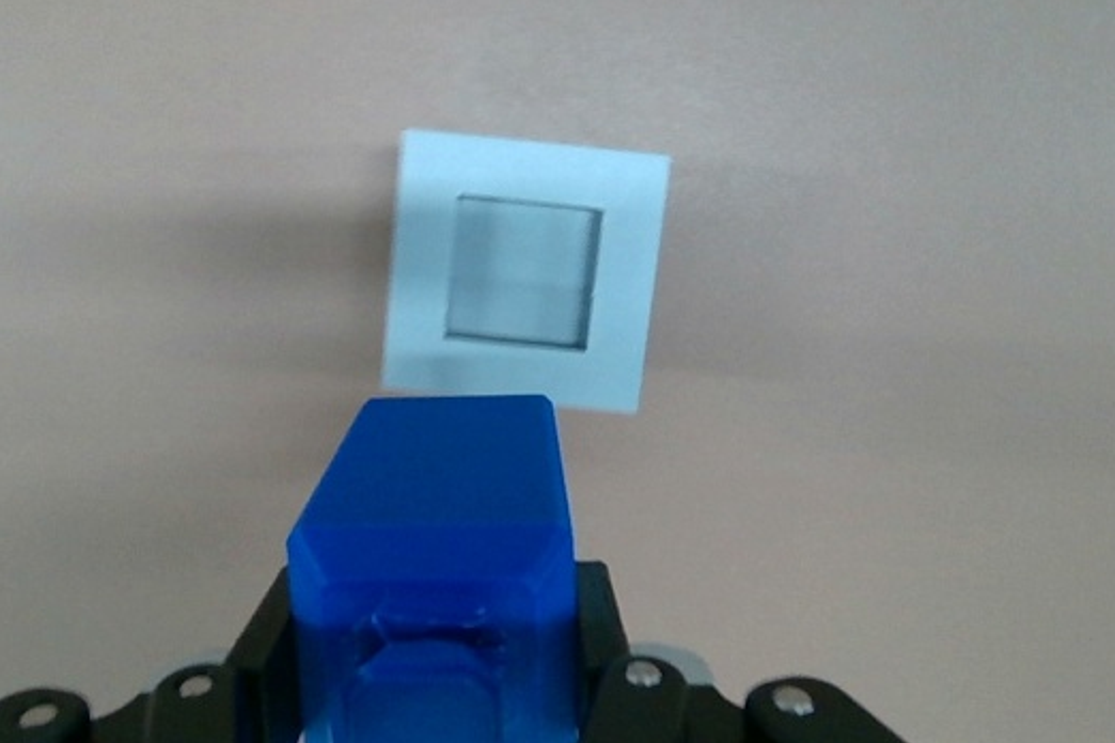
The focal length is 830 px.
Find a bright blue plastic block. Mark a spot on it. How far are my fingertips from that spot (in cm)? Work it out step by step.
Where the fingertips would meet: at (449, 582), depth ≈ 15.5 cm
Bright blue plastic block: at (432, 564), depth ≈ 13.2 cm
Forward = object depth - fingertip depth = 13.2 - 15.5 = -2.3 cm
Right of the fingertips ≈ -0.1 cm
Down from the fingertips ≈ -1.1 cm
Distance = √(forward² + right² + down²) = √((-2.3)² + (-0.1)² + (-1.1)²) = 2.6 cm
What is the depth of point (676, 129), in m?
0.351
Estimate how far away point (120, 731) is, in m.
0.102
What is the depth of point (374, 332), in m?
0.360
